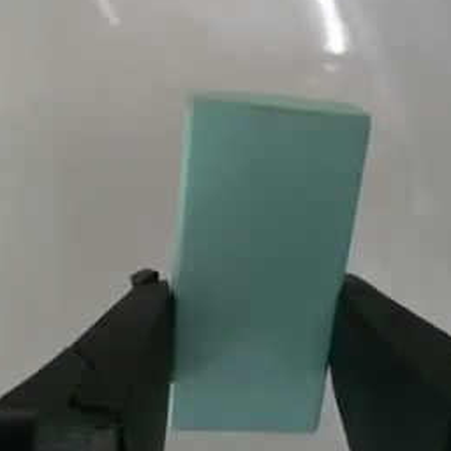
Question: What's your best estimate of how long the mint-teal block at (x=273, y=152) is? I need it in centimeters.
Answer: Best guess, 5.9 centimeters.

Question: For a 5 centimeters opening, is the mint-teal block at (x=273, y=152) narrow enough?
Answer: yes

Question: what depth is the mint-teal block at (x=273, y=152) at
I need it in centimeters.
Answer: Maybe 9.3 centimeters.

